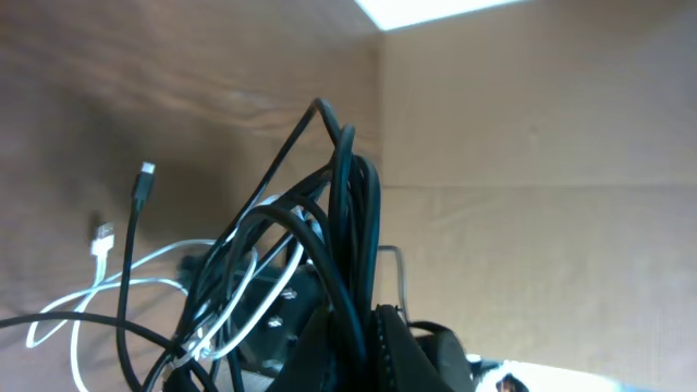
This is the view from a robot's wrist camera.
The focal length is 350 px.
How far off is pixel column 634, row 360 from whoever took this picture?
I'd say 71 cm.
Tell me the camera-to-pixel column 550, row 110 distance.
About 76 cm.
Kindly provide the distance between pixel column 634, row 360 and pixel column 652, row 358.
About 3 cm apart.
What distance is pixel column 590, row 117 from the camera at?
Roughly 73 cm.
